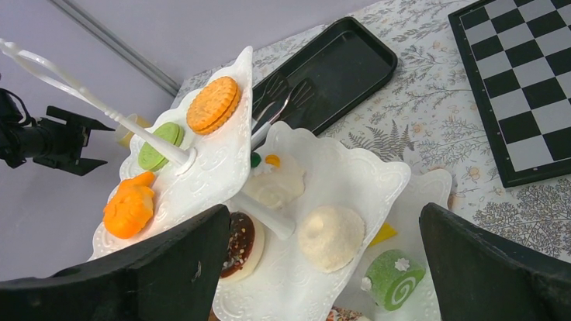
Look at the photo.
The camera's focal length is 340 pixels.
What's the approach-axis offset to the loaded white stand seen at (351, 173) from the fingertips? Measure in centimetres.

11.0 centimetres

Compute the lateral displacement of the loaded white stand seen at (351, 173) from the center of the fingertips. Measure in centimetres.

2.3 centimetres right

